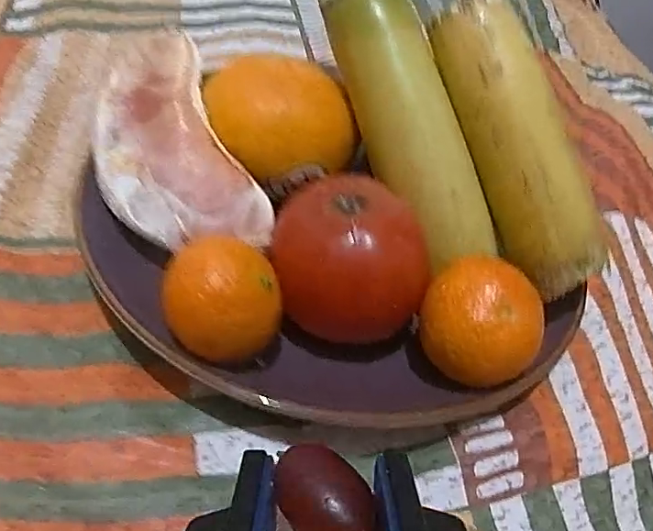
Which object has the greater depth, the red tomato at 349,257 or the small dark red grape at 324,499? The red tomato
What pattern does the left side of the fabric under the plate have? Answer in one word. Striped
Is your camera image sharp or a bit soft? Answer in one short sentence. The image is a bit soft and lacks fine detail.
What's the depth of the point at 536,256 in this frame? 0.174 m
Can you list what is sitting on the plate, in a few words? Tomato, orange citrus fruits, a pale peeled citrus segment, two yellow-green stalk pieces
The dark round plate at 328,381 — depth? 0.157 m
